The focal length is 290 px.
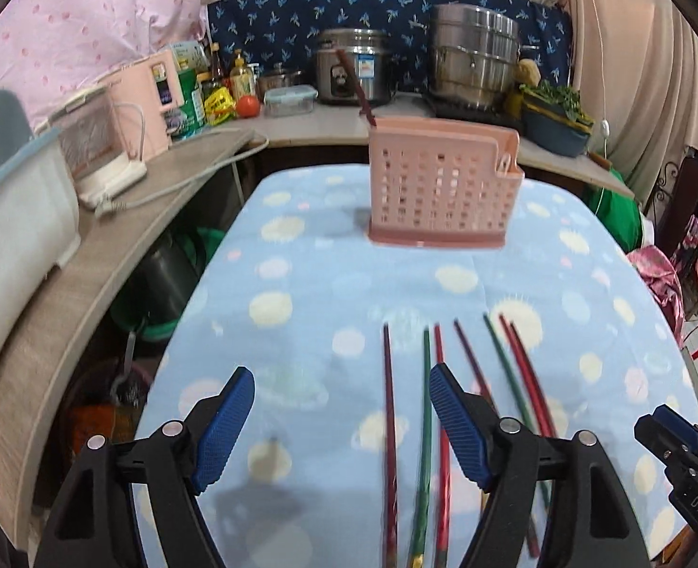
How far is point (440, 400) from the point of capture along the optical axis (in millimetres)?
103

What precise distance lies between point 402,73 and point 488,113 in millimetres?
468

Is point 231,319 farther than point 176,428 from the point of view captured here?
Yes

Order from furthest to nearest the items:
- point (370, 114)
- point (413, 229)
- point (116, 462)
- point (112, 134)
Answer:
point (112, 134) → point (413, 229) → point (370, 114) → point (116, 462)

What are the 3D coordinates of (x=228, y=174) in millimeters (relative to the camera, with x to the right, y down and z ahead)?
(-276, -254, 602)

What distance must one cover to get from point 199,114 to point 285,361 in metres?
0.740

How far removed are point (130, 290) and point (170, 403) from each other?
1.238ft

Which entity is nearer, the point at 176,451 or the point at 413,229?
the point at 176,451

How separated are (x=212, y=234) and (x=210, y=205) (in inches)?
2.88

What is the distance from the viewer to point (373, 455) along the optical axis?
7.50 inches

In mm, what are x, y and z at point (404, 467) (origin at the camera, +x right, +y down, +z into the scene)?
(42, 134, 182)

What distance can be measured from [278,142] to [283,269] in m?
0.381

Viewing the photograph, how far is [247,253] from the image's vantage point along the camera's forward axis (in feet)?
1.176

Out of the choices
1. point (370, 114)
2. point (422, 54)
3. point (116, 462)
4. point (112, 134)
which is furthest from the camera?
point (422, 54)

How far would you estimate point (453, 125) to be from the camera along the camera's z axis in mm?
299

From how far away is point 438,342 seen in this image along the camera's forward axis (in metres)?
0.258

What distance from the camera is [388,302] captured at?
294mm

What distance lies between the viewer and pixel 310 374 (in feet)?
0.787

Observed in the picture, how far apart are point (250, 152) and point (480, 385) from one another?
490 millimetres

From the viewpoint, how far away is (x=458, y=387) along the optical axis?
0.308 feet

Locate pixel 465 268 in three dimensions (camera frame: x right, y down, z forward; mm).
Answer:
(136, -19, 323)

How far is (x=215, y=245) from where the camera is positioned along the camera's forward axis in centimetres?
65.2

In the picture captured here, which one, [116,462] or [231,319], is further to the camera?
[231,319]
